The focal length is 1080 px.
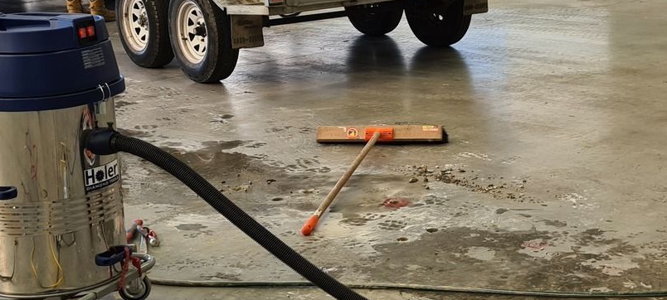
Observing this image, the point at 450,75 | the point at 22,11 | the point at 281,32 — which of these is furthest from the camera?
the point at 22,11

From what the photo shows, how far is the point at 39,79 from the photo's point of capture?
10.7 ft

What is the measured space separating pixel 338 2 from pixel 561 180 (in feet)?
8.73

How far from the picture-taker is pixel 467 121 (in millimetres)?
6107

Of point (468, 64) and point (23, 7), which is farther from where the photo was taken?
point (23, 7)

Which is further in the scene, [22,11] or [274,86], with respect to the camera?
[22,11]

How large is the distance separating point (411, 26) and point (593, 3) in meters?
2.82

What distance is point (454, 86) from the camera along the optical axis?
277 inches

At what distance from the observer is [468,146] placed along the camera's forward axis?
558cm

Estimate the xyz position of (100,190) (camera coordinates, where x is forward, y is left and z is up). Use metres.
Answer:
(3.46, 0.70, -0.12)

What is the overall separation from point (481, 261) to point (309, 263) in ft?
3.10

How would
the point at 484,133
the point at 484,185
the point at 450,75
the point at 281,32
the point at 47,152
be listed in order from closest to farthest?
the point at 47,152 → the point at 484,185 → the point at 484,133 → the point at 450,75 → the point at 281,32

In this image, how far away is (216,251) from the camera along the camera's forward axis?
14.1 ft

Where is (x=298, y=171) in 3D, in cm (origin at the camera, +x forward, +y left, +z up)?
(532, 16, -11)

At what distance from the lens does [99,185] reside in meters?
3.45

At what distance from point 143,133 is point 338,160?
4.45 feet

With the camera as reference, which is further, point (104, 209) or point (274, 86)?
point (274, 86)

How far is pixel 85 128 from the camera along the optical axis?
3369 mm

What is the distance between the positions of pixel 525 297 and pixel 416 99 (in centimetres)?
324

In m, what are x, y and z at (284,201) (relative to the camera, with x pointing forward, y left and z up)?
(4.87, 0.21, -0.23)

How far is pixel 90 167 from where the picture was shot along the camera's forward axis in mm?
3404

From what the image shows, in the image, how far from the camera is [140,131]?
6.33 metres

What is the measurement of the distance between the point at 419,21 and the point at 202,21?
1766 mm
